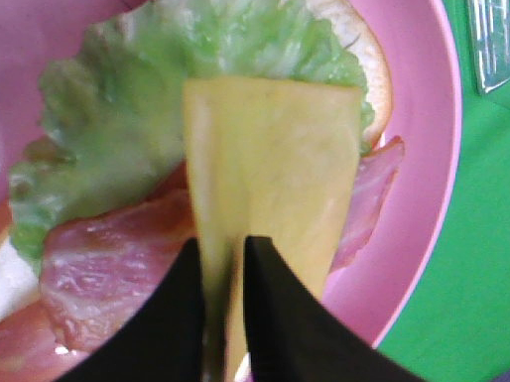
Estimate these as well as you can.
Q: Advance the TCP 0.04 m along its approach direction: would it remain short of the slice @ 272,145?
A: nope
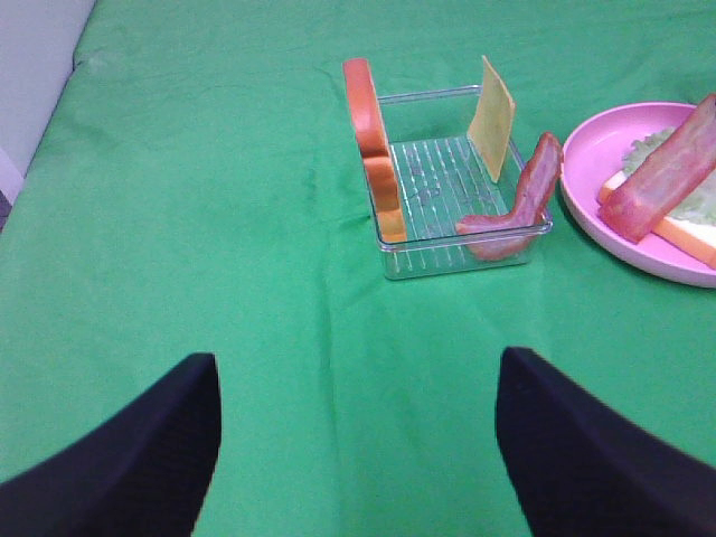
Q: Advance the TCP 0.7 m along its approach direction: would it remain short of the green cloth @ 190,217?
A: nope
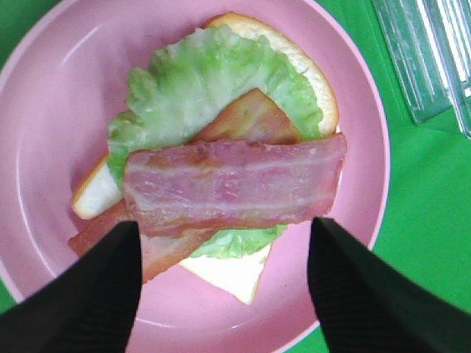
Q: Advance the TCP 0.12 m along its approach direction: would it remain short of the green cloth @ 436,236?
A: yep
